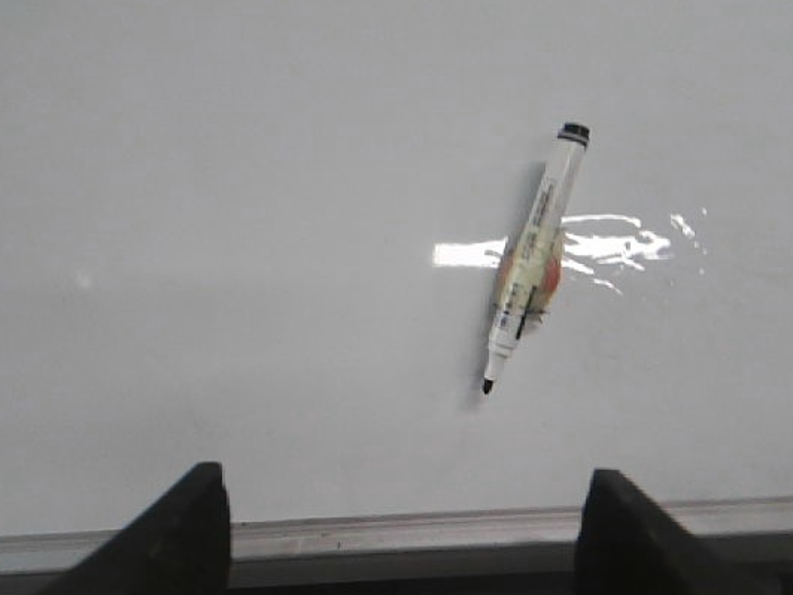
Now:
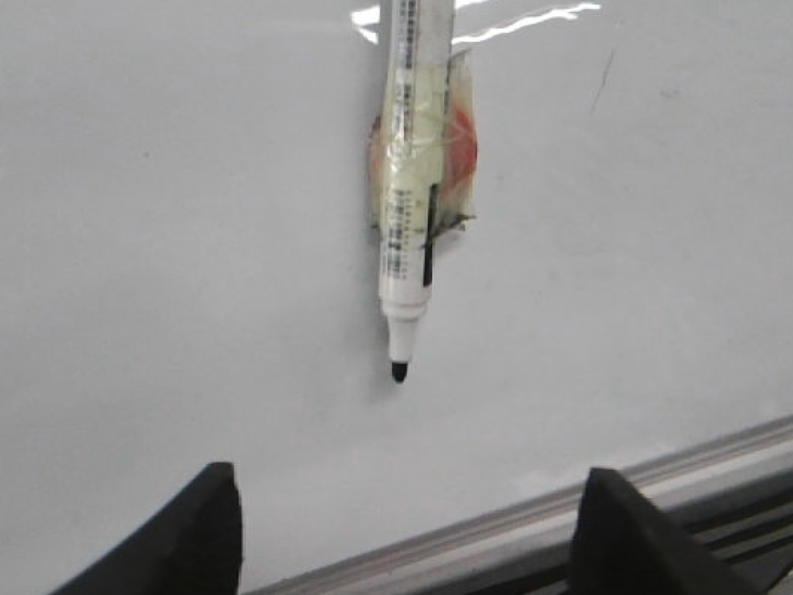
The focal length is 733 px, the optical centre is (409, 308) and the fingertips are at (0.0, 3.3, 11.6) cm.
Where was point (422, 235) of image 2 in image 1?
[522, 310]
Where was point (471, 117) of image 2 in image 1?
[560, 263]
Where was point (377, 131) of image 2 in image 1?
[511, 256]
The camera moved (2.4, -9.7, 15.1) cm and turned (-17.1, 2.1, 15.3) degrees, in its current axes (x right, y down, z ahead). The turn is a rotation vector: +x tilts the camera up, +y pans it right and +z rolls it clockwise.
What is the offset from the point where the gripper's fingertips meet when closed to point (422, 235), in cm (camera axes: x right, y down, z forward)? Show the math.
Same point in image 1: (522, 310)
Lens distortion: small
With the camera's turn undone = (522, 310) rotated by (17.1, -2.1, -15.3) degrees = (466, 59)
Disparity in y = 59 - 235 = -176 px
Pixels from centre = 59 - 308 = -249 px
Depth = (focal length * move down - pixels from centre * move ahead) / disparity = (733 * (-9.7) - (-249) * 15.1) / (-176) = (-7110.1 - (-3759.9)) / (-176) = -3350.2 / (-176) = 19.0 cm
Right of the camera = (x - centre x) * depth / focal length = (422 - 409) * 19.0 / 733 = 0.3 cm
Down from the camera = (y - centre y) * depth / focal length = (235 - 308) * 19.0 / 733 = -1.9 cm
Offset = (right, down, depth) - fingertips = (0.3, -1.9, 19.0) - (0.0, 3.3, 11.6) = (0.3, -5.2, 7.4) cm
Between the fingers? no
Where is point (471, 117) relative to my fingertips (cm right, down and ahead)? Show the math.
Same point in image 1: (560, 263)
Lens distortion: small
With the camera's turn undone = (560, 263) rotated by (17.1, -2.1, -15.3) degrees = (494, -3)
Disparity in y = -3 - 117 = -120 px
Pixels from centre = -3 - 308 = -311 px
Depth = (focal length * move down - pixels from centre * move ahead) / disparity = (733 * (-9.7) - (-311) * 15.1) / (-120) = (-7110.1 - (-4696.1)) / (-120) = -2414 / (-120) = 20.1 cm
Right of the camera = (x - centre x) * depth / focal length = (471 - 409) * 20.1 / 733 = 1.7 cm
Down from the camera = (y - centre y) * depth / focal length = (117 - 308) * 20.1 / 733 = -5.2 cm
Offset = (right, down, depth) - fingertips = (1.7, -5.2, 20.1) - (0.0, 3.3, 11.6) = (1.7, -8.5, 8.5) cm
Between the fingers? no
